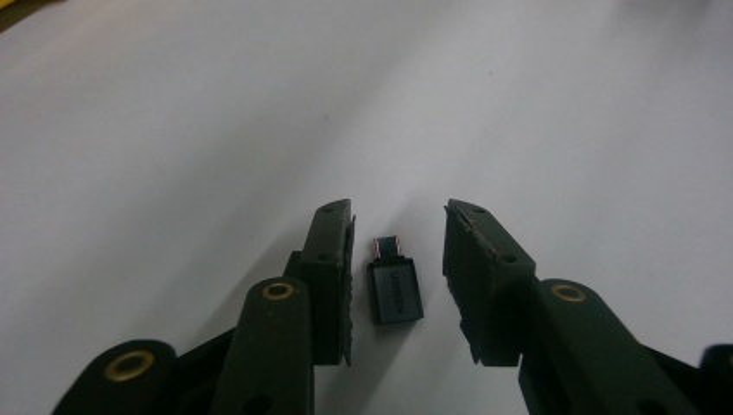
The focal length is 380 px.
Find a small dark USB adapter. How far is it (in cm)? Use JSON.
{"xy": [389, 272], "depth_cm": 11.6}
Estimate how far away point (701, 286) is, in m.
0.134
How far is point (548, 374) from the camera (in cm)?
6.1
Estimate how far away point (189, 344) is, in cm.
10.8
